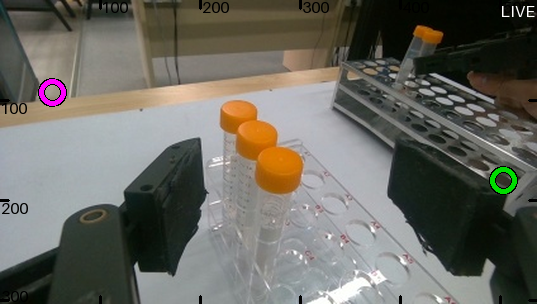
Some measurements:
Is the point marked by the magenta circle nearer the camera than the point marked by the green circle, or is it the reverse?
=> the point marked by the green circle
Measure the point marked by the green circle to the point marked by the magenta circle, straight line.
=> 2201 millimetres
